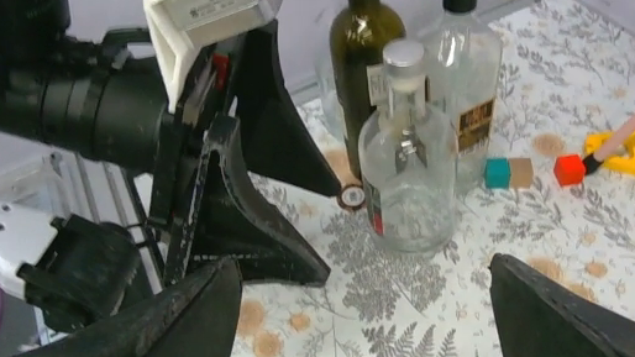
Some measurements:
- how far ahead of the gripper tips is the grey cap @ (x=403, y=51) along its axis
Use cm. Return JSON.
- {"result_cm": 27.1}
- Is the bottle @ (x=407, y=143) within a radius of 70 cm around the gripper fingertips? Return JSON.
- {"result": true}
- By how much, and which way, is the grey cap @ (x=403, y=51) off to the side of the gripper in cm? Return JSON. Positive means right.
- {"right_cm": 2.8}
